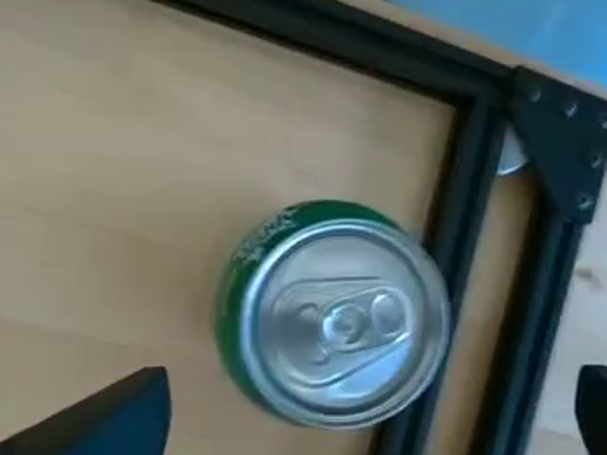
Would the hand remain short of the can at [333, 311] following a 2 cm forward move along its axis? Yes.
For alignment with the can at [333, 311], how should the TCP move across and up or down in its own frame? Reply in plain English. The lateral and vertical move bringing the gripper in line with the can at [333, 311] is 0.8 cm to the left and 0.1 cm up.
